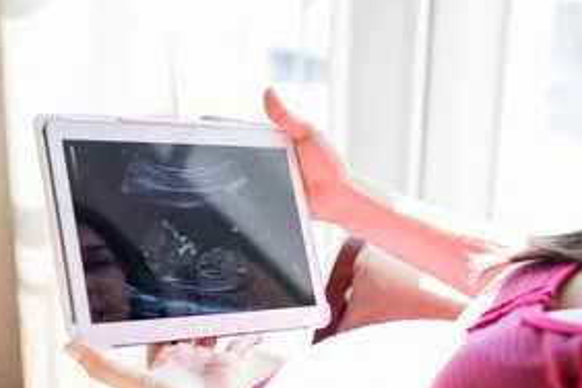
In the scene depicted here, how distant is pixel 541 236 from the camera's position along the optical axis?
1.12 m

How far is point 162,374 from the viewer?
101 centimetres

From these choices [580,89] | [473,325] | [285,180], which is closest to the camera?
[473,325]

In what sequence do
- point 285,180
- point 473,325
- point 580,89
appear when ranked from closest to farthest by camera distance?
point 473,325 → point 285,180 → point 580,89

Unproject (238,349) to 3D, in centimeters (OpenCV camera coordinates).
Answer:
(-5, 14, 116)

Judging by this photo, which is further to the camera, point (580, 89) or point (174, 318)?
point (580, 89)

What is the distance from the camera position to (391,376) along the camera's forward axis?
38.3 inches

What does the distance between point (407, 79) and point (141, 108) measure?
1.23 ft

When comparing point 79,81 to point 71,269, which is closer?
point 71,269

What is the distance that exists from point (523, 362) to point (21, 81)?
3.70 feet

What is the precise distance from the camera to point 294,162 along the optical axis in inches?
46.3

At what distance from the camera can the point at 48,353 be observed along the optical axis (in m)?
1.91

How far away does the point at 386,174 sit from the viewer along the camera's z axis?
1691 millimetres

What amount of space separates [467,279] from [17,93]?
0.84 metres

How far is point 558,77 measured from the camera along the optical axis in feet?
5.09

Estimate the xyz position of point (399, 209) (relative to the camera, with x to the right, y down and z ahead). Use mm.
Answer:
(109, 16, 1259)

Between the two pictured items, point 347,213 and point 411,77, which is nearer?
point 347,213

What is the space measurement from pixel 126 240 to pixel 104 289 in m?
0.05

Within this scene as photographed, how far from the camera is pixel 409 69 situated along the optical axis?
5.35 ft

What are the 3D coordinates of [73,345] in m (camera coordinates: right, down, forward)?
(-0.17, 0.12, 0.97)

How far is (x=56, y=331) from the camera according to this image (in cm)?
189

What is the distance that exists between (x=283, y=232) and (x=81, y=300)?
0.22 meters

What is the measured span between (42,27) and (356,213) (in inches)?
27.6
